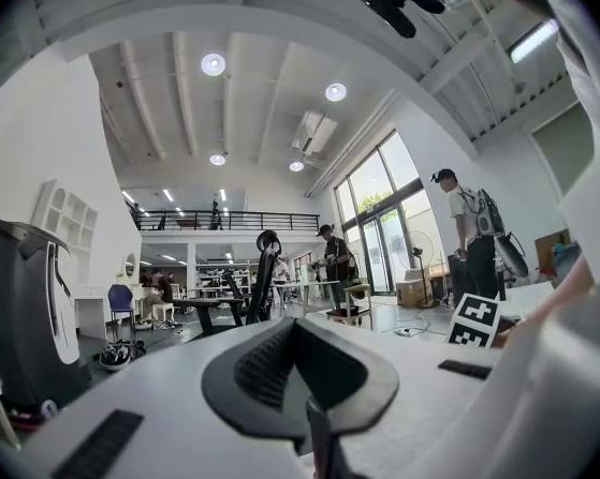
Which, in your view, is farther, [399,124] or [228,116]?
[228,116]

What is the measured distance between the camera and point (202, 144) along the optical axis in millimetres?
5221

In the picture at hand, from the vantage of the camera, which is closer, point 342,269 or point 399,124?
point 342,269

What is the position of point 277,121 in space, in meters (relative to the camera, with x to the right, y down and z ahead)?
(-0.749, -4.081, 4.816)

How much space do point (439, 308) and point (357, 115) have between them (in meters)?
5.734

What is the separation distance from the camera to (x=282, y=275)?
16.276 ft

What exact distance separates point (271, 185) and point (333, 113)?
3884mm

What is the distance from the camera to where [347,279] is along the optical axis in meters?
2.305

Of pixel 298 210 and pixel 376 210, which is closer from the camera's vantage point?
pixel 376 210

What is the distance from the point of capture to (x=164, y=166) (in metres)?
5.121

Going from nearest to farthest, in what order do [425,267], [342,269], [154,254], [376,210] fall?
[342,269] → [425,267] → [376,210] → [154,254]

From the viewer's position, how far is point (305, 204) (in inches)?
299.08

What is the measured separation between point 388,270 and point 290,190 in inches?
210.10

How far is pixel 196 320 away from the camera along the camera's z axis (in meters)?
3.067

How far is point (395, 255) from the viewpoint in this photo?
4.205 m

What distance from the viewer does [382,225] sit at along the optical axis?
15.242 feet

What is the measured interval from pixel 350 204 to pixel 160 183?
25.336 feet

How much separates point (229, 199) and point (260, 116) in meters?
3.751

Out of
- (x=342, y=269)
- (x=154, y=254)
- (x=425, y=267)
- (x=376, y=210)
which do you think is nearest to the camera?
(x=342, y=269)

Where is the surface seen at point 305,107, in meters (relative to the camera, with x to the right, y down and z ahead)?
(0.204, -4.275, 4.378)

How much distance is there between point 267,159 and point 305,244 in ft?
13.662

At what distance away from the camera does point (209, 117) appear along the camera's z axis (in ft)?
14.069

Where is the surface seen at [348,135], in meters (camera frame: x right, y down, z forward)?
(1.683, -3.592, 4.915)
